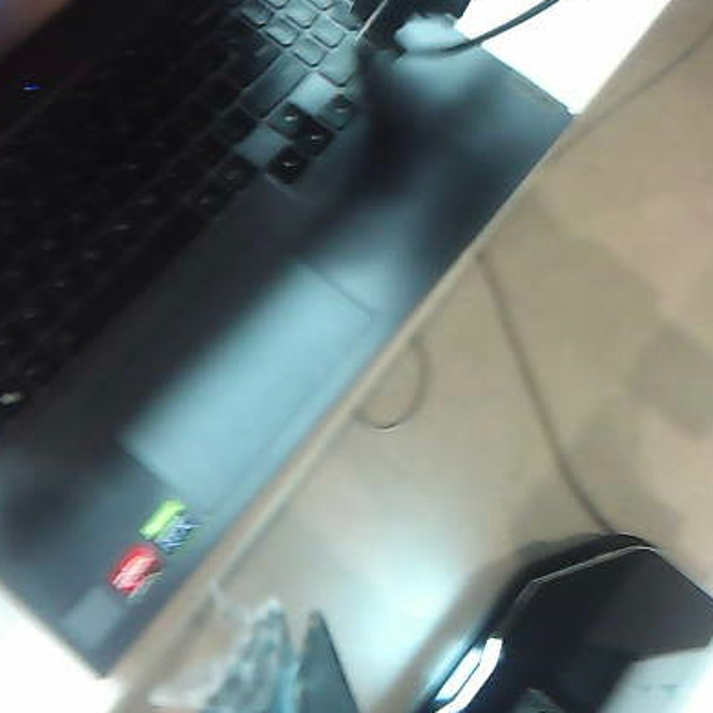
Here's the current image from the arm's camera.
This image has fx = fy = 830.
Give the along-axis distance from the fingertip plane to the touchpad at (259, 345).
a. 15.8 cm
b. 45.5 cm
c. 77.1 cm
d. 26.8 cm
d.
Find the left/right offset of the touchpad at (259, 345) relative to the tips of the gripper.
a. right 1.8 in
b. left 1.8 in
b.
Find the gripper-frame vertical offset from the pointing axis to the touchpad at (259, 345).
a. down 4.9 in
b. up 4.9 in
a.
